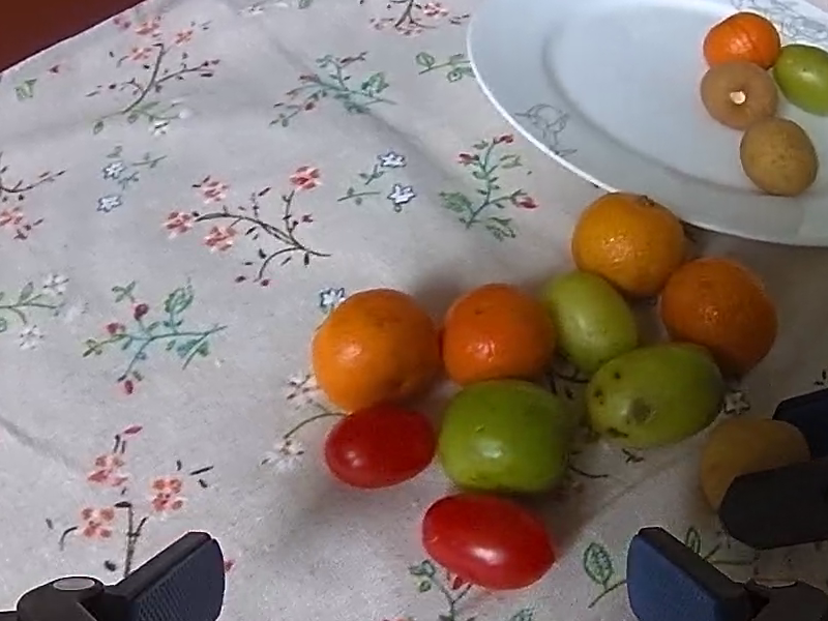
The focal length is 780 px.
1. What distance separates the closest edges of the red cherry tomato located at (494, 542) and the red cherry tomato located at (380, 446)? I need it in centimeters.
1.3
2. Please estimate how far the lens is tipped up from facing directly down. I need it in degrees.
39
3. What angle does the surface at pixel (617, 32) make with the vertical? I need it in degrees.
86
